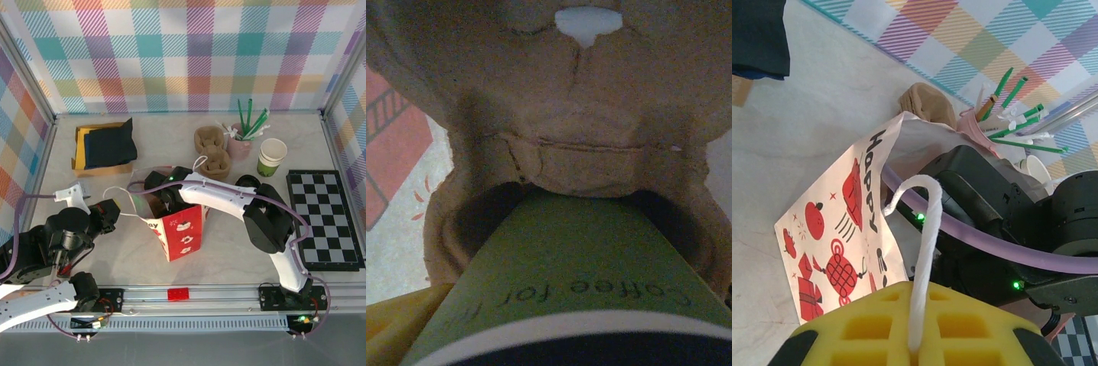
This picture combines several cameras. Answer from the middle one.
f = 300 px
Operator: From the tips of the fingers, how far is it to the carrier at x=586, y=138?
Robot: 49 mm.
